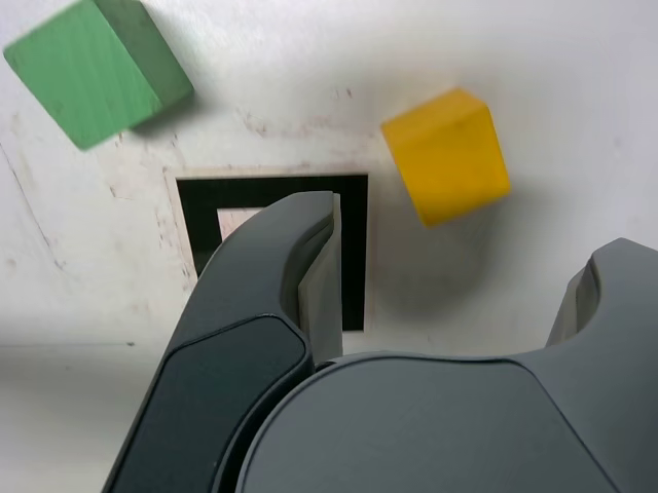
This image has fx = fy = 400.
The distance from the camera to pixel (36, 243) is 22 cm.
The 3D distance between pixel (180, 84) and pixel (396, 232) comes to 13 cm.
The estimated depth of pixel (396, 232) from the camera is 22 cm.
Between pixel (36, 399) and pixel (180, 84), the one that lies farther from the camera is pixel (36, 399).
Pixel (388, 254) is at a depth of 23 cm.
